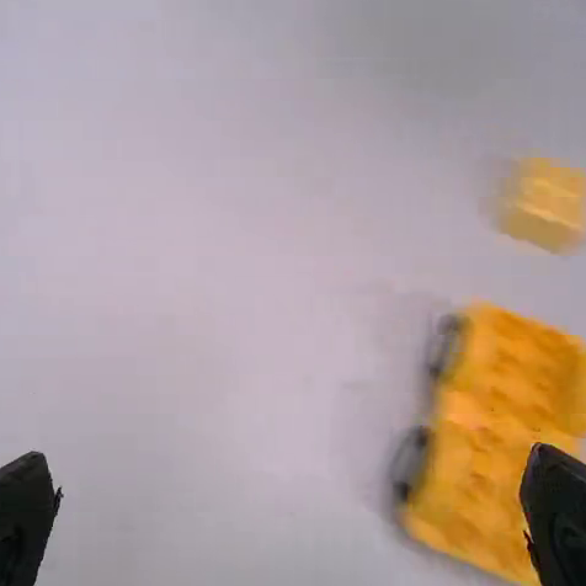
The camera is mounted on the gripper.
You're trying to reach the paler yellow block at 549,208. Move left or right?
From what I can see, right.
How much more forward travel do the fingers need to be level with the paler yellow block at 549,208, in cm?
15 cm forward.
